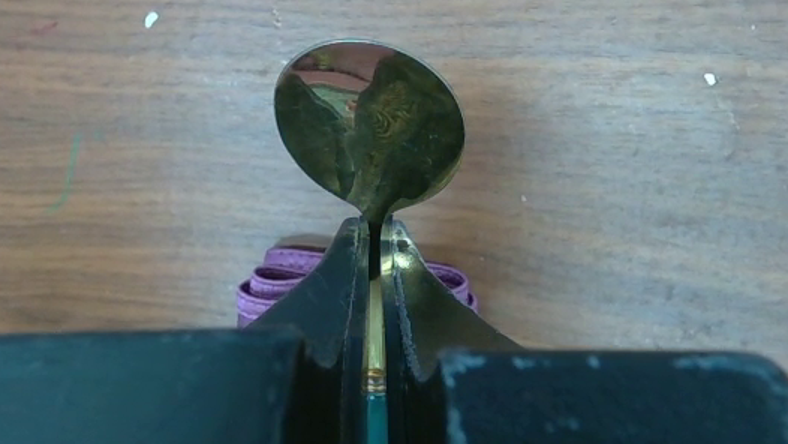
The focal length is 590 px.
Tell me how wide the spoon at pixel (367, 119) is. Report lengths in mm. 43
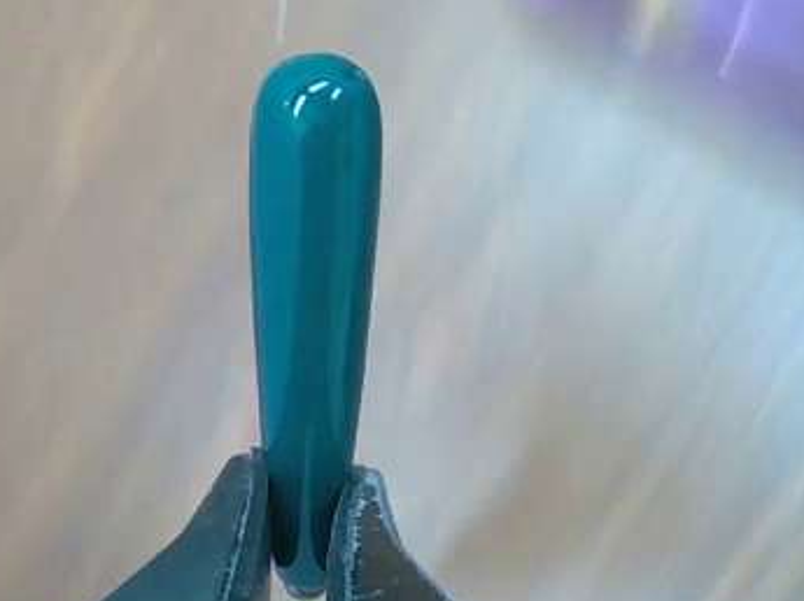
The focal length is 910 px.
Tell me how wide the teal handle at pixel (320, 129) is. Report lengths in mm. 14
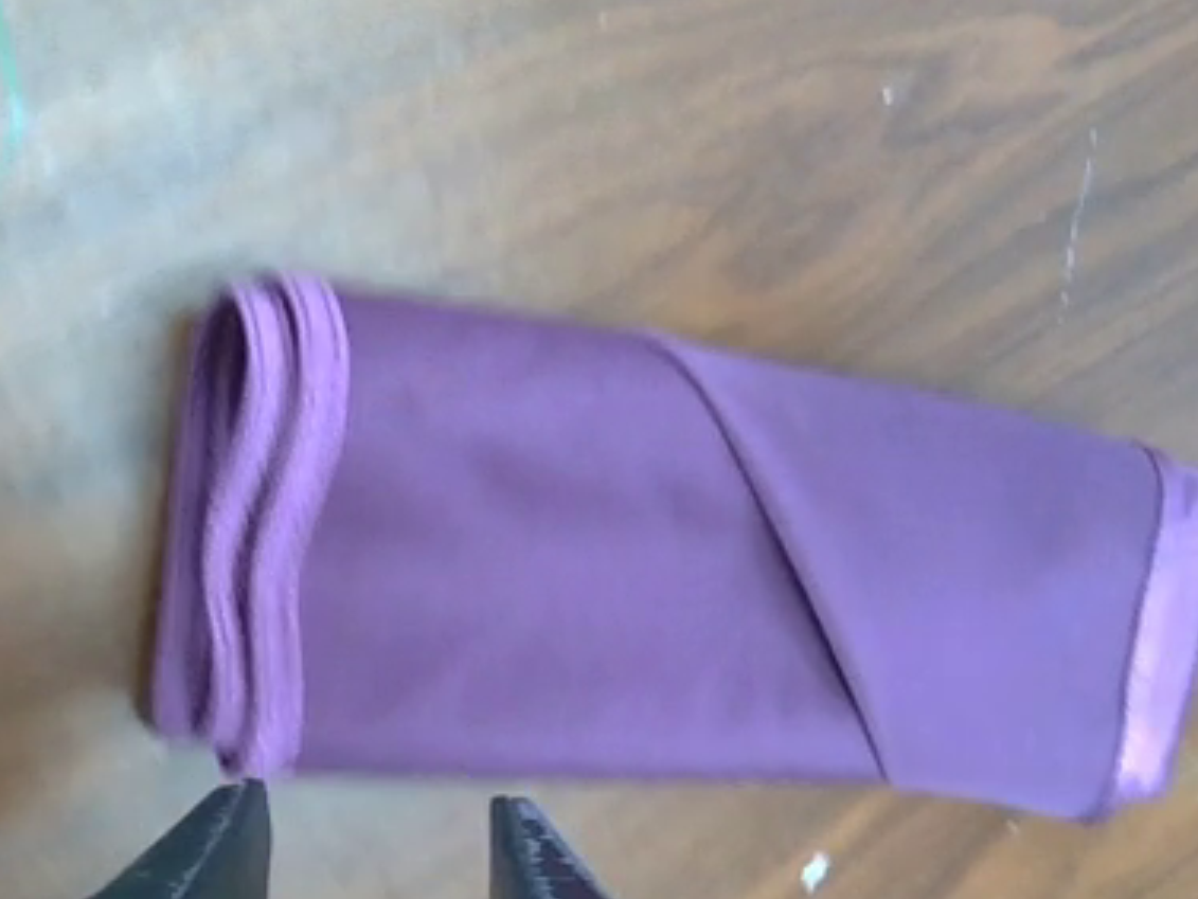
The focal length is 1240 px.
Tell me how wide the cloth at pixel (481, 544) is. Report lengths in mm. 82
